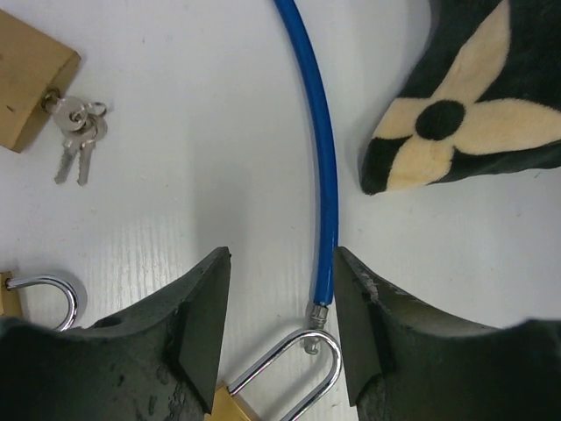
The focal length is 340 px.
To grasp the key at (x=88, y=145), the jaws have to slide left.
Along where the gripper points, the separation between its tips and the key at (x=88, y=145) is 8.2 centimetres.
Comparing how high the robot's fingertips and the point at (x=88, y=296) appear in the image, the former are higher.
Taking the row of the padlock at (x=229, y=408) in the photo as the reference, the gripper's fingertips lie above it.
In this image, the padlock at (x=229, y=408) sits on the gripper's left.
